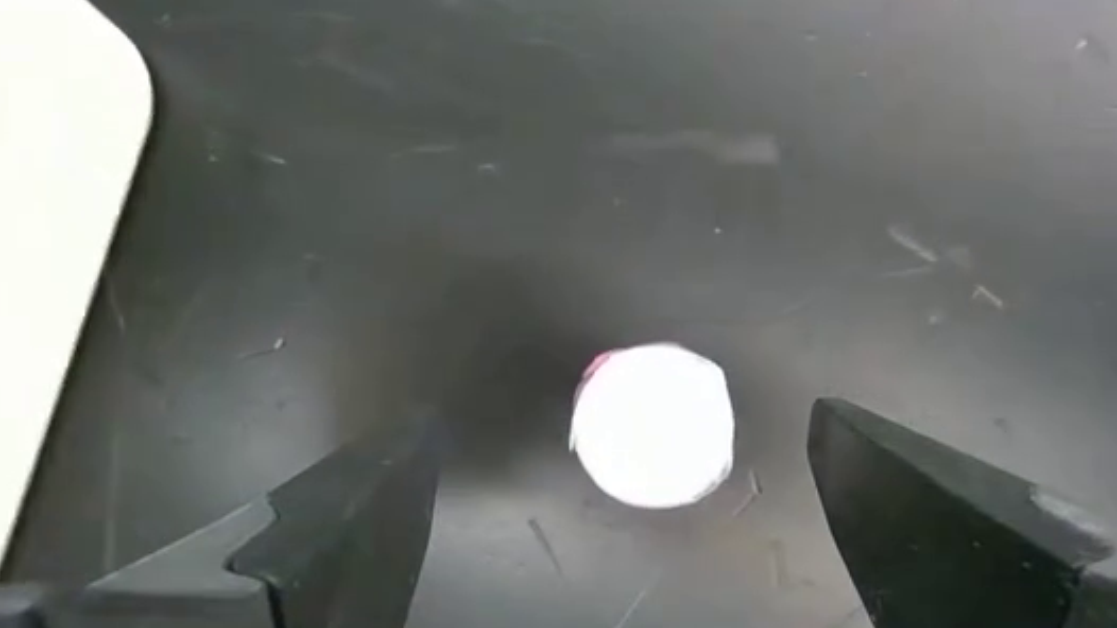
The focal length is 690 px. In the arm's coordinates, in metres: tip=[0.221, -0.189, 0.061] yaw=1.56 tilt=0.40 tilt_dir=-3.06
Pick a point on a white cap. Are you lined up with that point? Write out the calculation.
White cap: at (650, 429)
Going straight down, the gripper lands at: (640, 438)
Gap right in the image ≈ 0.001 m
Gap up in the image ≈ 0.002 m
Image right, in the arm's axes = (cos(yaw), sin(yaw)) = (cos(1.56), sin(1.56)) = (0.011, 1.000)
Image up, in the arm's axes = (-sin(yaw), cos(yaw)) = (-1.000, 0.011)
Move = gap right × image right + gap up × image up = 0.001 × (0.011, 1.000) + 0.002 × (-1.000, 0.011) = (-0.002, 0.001) m
Goal = tip + move = (0.221, -0.189) + (-0.002, 0.001) = (0.219, -0.188) m
Distance to move = √((-0.002)² + 0.001²) = 0.002 m
Lined up (within 0.02 m)? 0.002 < 0.02, so yes
